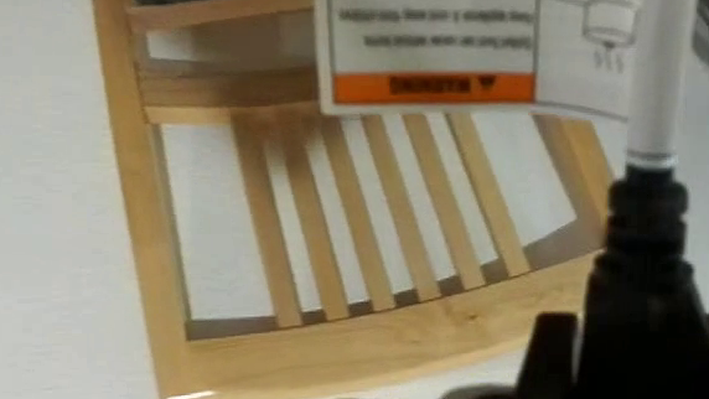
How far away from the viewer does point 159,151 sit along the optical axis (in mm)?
946

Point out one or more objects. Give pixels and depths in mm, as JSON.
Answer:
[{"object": "chair", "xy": [389, 345], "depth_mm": 816}, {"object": "plug", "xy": [645, 372], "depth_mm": 141}]

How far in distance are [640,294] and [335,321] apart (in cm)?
69.7

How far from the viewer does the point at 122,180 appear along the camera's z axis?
88.2cm

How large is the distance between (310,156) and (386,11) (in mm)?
814

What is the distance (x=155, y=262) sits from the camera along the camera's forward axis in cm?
83.9

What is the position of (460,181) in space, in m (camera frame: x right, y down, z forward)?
(0.114, -0.019, 0.970)

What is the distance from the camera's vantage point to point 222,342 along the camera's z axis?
2.635 ft

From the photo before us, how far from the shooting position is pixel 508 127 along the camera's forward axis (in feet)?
3.36

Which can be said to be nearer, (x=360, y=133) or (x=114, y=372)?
(x=114, y=372)

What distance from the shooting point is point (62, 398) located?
2.617 feet

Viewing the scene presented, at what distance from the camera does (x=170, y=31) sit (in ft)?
3.44

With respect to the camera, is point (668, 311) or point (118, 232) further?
point (118, 232)

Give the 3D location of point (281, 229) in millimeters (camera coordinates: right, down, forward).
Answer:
(-69, 31, 912)

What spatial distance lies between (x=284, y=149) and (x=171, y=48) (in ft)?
0.58

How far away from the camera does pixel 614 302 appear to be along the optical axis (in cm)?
14.3

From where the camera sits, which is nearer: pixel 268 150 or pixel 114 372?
pixel 114 372

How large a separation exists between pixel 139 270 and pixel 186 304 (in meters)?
0.05
